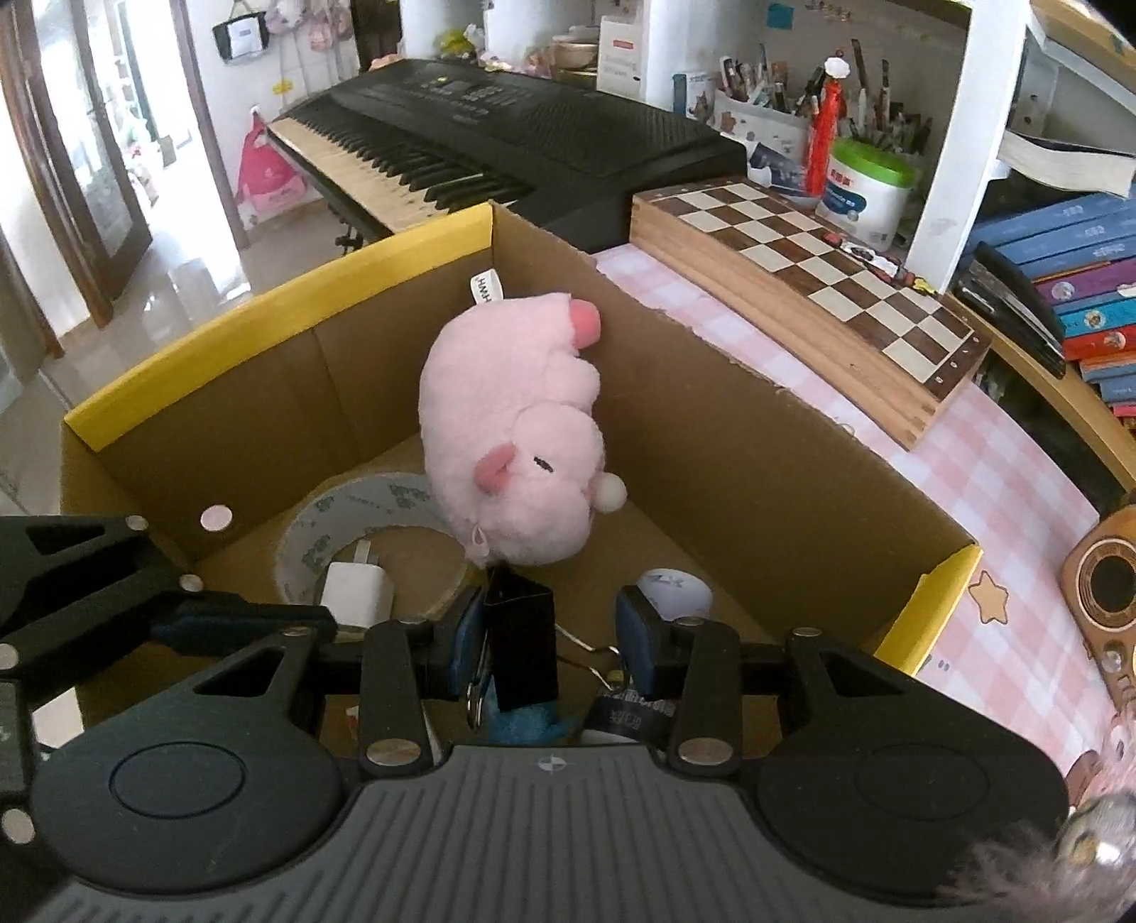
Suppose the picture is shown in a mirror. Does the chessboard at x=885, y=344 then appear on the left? Yes
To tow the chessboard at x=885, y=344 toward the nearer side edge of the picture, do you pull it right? Yes
